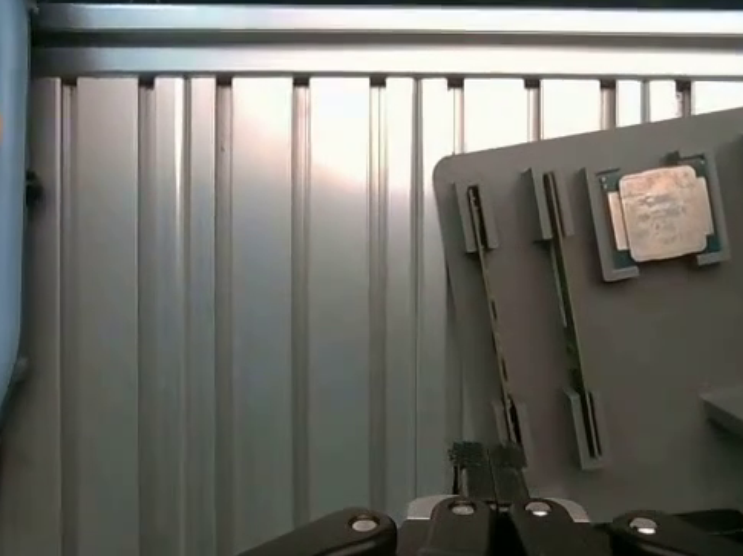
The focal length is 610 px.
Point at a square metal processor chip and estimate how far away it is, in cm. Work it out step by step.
Pixel: (667, 216)
Edge pixels: (659, 169), (673, 255)
Size in the image = √((673 - 659)² + (255 - 169)²) = 87 px
True size ≈ 4.2 cm
Depth = focal length × true size / size in the image = 610 × 4.2 / 87 = 29.4 cm
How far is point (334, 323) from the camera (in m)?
0.308
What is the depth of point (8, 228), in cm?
27.0
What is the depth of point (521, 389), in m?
0.302
